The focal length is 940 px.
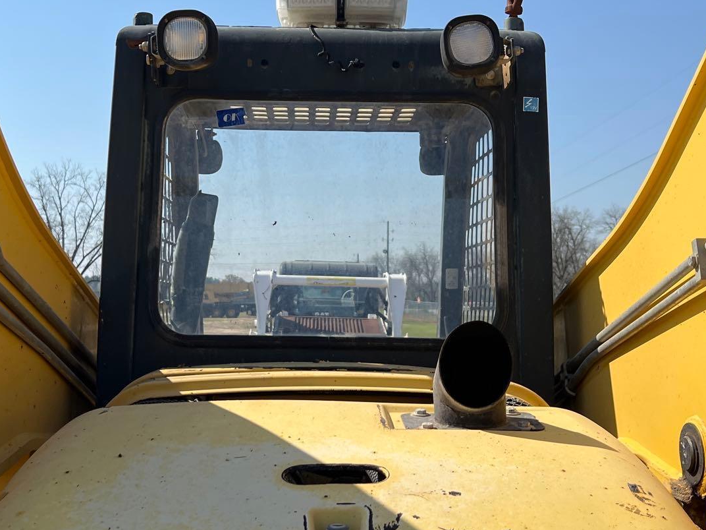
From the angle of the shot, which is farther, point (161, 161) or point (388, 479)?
point (161, 161)

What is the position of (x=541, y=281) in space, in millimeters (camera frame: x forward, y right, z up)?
(2722, 539, -45)

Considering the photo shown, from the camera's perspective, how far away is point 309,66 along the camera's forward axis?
277 cm

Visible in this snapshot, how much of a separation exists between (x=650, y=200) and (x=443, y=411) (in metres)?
0.97

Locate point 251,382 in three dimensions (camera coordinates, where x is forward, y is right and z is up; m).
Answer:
(2.23, -0.24, -0.28)

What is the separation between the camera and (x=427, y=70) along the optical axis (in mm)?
2766

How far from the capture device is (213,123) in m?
2.79

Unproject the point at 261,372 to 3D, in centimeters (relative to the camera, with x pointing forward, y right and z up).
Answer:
(233, -23, -26)

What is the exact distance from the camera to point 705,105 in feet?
7.42

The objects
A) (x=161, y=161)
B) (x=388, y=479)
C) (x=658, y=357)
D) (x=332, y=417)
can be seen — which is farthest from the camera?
(x=161, y=161)

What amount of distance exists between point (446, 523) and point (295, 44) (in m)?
1.68

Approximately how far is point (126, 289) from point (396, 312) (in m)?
0.78

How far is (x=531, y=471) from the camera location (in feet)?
5.61

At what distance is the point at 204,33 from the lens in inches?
103

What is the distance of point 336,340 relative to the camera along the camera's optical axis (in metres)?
2.68

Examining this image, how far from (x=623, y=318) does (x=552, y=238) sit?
445mm

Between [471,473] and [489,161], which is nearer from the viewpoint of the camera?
[471,473]

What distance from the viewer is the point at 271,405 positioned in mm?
2011

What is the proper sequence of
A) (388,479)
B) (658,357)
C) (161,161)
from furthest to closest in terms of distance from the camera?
(161,161) → (658,357) → (388,479)

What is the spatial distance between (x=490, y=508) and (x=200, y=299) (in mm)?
1374

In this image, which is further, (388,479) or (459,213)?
(459,213)

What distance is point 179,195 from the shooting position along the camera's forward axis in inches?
109

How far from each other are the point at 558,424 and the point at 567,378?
2.92 feet
